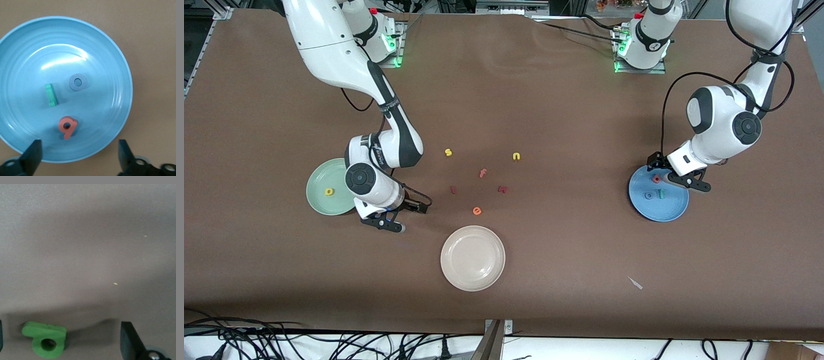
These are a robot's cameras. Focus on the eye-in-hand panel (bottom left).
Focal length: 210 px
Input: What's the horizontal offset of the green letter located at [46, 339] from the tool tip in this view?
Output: 12 mm left.
